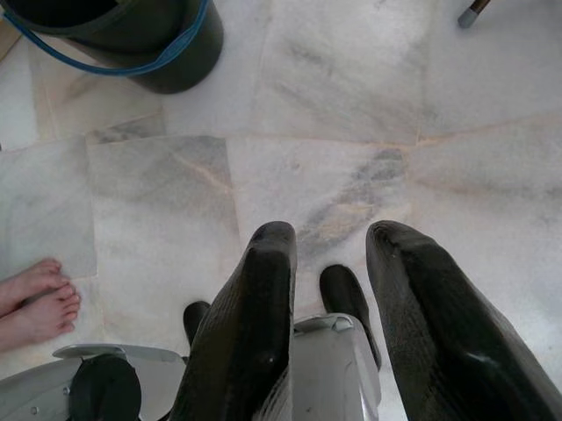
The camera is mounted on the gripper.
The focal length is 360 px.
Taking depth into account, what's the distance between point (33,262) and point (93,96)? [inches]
About 15.5 inches.
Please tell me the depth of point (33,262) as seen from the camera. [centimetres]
About 78.4 centimetres.
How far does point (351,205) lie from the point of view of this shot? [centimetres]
About 65.4 centimetres.
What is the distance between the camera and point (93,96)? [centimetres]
About 79.1 centimetres.
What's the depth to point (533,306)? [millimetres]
About 593 millimetres.
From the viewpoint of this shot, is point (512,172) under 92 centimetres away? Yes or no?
Yes.
